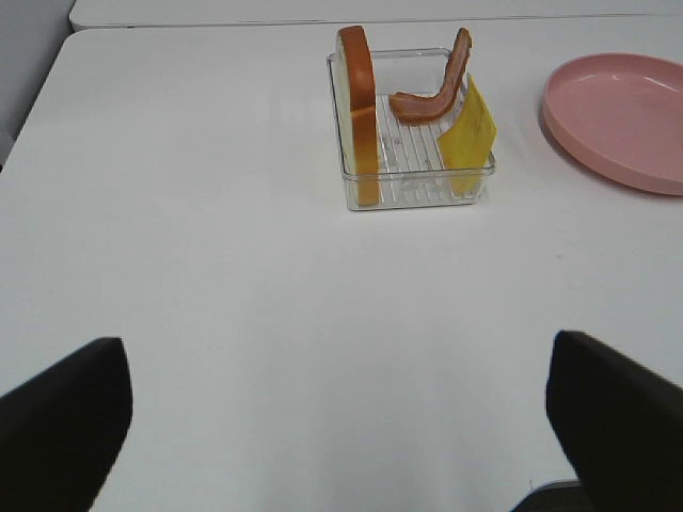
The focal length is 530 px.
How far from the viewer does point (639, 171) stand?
483 millimetres

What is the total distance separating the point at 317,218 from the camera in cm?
47.9

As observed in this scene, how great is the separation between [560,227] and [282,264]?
9.89 inches

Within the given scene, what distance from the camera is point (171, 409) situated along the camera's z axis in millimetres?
364

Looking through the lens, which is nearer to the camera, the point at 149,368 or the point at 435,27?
the point at 149,368

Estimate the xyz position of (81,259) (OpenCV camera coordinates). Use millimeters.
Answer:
(-216, 23, 444)

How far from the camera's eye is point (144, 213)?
47.8 cm

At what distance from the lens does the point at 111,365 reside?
0.110m

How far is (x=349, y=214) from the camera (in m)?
0.482

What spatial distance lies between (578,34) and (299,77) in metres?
0.367

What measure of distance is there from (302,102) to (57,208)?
0.881 feet

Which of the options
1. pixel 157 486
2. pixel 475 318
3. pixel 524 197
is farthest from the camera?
pixel 524 197

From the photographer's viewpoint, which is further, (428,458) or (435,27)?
(435,27)

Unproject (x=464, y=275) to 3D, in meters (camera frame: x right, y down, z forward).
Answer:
(0.105, 0.036, 0.440)

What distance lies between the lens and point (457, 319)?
1.356ft

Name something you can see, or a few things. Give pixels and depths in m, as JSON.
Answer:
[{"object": "plate", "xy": [624, 118], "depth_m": 0.566}]

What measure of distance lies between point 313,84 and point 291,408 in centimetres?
38.0

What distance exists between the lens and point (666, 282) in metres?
0.439
